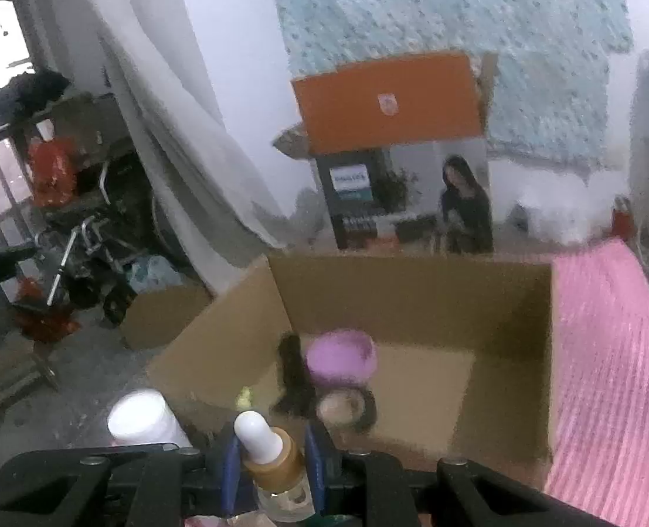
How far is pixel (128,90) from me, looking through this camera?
approx. 1240 millimetres
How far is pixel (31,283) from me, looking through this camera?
approx. 1633 millimetres
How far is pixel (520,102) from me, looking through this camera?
approx. 1443 millimetres
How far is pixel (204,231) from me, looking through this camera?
approx. 1484 millimetres
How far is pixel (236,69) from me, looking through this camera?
approx. 1383 millimetres
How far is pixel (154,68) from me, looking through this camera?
approx. 1135 millimetres
